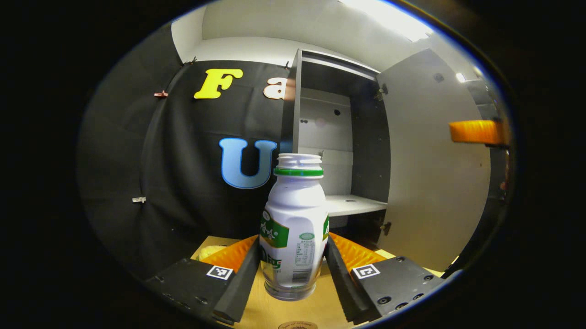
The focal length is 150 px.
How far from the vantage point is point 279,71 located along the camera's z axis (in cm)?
89.5

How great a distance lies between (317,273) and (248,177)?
71.6cm

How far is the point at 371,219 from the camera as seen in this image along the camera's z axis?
506 mm

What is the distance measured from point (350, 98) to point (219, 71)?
2.972 ft

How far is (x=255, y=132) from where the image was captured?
0.801m

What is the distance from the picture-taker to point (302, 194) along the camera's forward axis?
0.321ft

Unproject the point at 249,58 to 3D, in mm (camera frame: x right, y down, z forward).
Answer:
(-327, -986, 839)

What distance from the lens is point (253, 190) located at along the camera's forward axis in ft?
2.542

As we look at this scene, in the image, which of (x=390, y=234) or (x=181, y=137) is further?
(x=181, y=137)

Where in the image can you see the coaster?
(298, 325)

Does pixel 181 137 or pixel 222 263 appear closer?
pixel 222 263

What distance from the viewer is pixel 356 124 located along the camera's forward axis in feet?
2.208

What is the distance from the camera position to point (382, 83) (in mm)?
427

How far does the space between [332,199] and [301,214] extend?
1.725 ft

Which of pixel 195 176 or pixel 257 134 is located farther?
pixel 257 134

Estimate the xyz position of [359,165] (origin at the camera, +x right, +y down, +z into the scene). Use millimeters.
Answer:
(331, -4, 645)

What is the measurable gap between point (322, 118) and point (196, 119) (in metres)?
0.708

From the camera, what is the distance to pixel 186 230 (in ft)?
2.036
